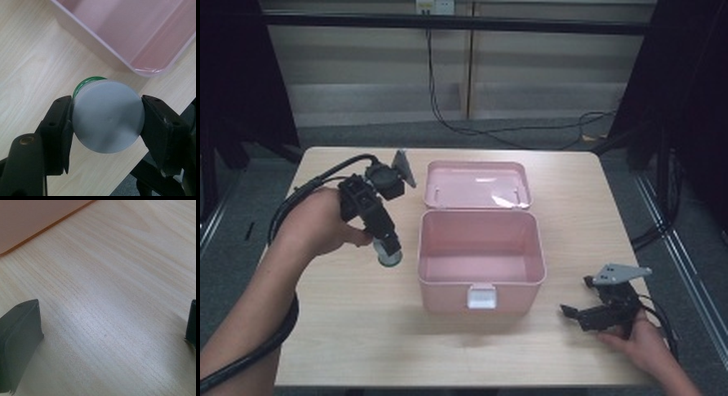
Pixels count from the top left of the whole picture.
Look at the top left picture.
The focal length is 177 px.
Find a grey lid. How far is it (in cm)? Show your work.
Position in the image: (107, 115)
Opposite edges: (107, 79), (107, 153)
Span in pixels = 153 - 79 = 74 px
Real span ≈ 4.1 cm
Depth = focal length · real span / span in pixels = 177 · 4.1 / 74 = 9.8 cm
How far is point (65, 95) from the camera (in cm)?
29.4
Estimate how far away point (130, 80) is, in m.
0.297
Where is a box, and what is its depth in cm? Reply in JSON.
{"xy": [145, 28], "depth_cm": 28.5}
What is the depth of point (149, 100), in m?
0.096
